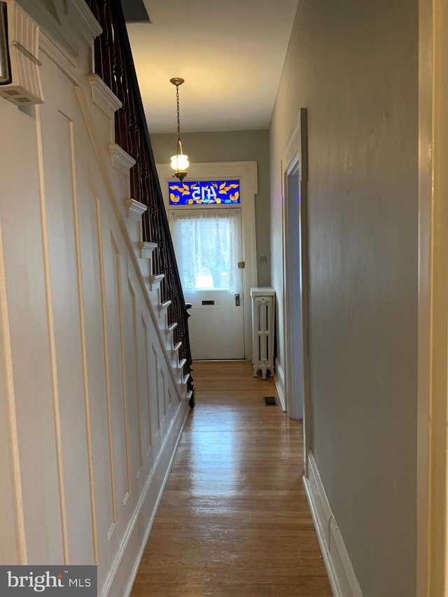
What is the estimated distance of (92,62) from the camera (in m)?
1.54

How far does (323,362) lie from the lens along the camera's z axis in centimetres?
200

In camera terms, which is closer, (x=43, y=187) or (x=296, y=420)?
(x=43, y=187)

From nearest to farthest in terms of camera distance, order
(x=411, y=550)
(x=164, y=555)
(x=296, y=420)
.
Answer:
(x=411, y=550) < (x=164, y=555) < (x=296, y=420)

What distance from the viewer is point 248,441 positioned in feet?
10.2

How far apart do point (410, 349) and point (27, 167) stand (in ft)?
3.13

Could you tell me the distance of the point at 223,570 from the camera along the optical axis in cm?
189

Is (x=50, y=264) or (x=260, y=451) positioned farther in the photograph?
(x=260, y=451)

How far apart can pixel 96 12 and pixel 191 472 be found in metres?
2.36

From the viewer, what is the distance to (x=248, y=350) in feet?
17.7

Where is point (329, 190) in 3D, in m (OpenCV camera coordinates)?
(0.42, -0.43, 1.79)

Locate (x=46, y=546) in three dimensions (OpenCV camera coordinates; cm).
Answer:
(-42, 59, 108)

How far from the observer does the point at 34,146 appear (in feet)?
3.57

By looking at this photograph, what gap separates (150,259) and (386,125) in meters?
1.48

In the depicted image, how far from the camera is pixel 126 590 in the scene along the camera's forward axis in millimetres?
1707

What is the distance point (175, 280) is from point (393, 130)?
2.37 metres

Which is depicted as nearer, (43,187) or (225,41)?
(43,187)

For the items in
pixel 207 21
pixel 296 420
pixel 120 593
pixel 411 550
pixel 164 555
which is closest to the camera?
pixel 411 550

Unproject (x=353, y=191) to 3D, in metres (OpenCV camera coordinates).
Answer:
(0.40, -0.33, 1.40)

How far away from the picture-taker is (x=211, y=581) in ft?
6.00

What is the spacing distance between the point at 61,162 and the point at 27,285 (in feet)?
1.38

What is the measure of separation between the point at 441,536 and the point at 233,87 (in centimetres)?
366

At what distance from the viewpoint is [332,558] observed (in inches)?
71.0
